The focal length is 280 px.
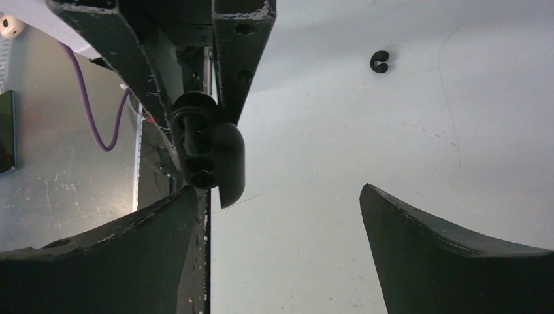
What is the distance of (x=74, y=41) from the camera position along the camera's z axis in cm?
27.0

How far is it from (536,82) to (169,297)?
1.295ft

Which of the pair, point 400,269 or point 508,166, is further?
point 508,166

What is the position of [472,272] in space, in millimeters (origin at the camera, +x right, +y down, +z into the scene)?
(44, 26, 64)

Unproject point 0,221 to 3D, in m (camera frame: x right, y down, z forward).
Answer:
(-0.504, 0.114, 0.504)

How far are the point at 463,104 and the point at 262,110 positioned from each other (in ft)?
0.799

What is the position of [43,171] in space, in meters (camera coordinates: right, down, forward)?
(-0.418, 0.024, 0.492)

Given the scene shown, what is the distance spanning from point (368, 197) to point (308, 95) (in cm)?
25.5

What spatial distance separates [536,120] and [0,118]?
33.16 inches

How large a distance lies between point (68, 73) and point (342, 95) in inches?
19.74

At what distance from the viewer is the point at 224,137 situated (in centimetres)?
13.7

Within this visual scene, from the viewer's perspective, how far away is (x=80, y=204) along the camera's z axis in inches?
17.91

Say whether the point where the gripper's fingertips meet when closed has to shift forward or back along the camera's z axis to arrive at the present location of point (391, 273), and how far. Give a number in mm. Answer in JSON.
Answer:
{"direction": "back", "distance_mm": 39}

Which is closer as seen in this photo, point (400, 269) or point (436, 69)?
point (400, 269)

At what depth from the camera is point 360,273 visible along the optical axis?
321 mm

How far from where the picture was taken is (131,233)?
0.084m

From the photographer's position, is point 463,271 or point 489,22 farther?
point 489,22

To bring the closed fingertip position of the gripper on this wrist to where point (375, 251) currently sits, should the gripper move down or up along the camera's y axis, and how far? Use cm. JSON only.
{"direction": "down", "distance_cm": 2.6}

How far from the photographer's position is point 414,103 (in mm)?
331

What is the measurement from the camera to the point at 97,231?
0.086m

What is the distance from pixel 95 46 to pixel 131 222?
6.9 centimetres

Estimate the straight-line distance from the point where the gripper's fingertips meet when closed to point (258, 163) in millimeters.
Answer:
231

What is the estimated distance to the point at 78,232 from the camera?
0.448 meters

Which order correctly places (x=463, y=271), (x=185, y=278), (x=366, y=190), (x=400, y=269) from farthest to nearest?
(x=185, y=278) > (x=366, y=190) > (x=400, y=269) > (x=463, y=271)

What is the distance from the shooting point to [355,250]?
0.326 m

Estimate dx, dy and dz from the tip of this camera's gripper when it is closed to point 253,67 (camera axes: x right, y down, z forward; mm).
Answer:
(-11, -58, -23)

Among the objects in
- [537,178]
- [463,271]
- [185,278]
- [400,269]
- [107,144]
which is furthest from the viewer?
[107,144]
